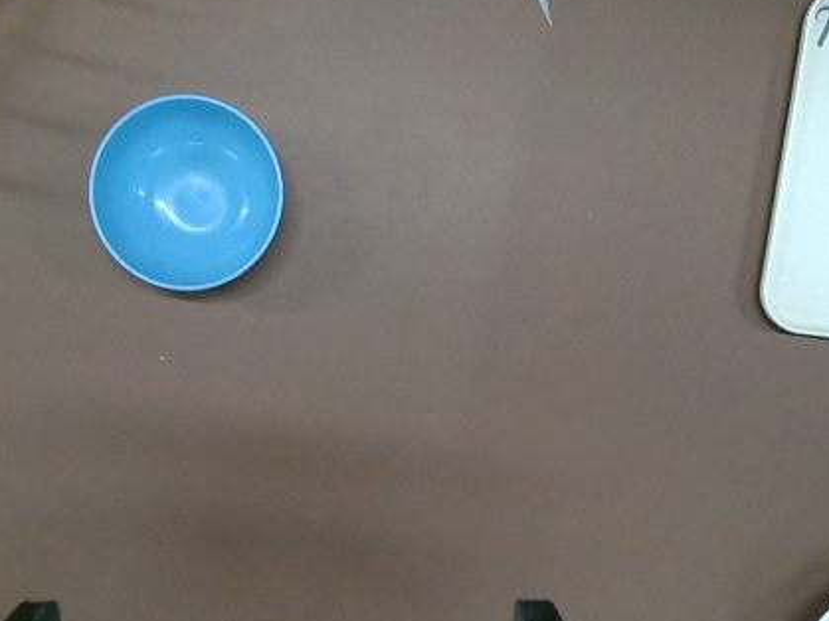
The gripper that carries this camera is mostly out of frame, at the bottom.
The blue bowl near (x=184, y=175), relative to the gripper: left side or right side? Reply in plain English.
The side of the gripper that the blue bowl near (x=184, y=175) is on is the left.

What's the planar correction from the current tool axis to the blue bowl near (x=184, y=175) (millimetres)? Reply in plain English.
To line the gripper up with the blue bowl near (x=184, y=175) in its own frame, it should move 103mm to the left and 139mm up.

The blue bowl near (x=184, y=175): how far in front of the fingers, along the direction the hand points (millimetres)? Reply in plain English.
Along the gripper's pointing direction, the blue bowl near (x=184, y=175) lies ahead of the fingertips by 412mm.

